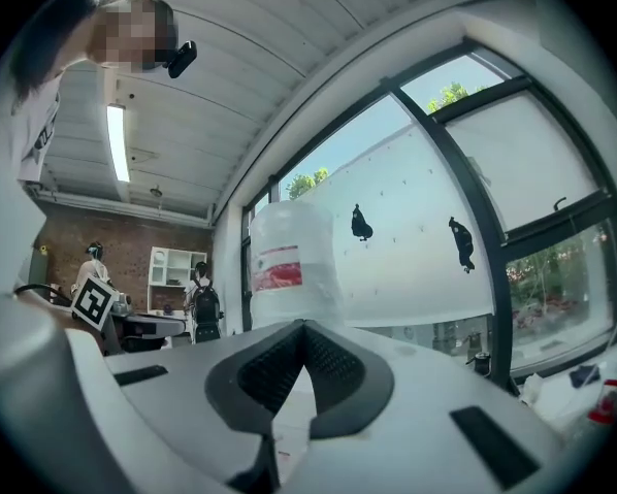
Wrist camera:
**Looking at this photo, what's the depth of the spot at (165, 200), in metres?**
Somewhere near 2.608 metres.

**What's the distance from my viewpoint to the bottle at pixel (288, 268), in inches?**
15.3 inches.

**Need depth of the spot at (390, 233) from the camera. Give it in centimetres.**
95.2 centimetres.

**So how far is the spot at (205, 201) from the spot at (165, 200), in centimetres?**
I'd say 92.6 centimetres.

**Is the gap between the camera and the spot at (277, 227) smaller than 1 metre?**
yes

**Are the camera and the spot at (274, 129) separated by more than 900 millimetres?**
yes

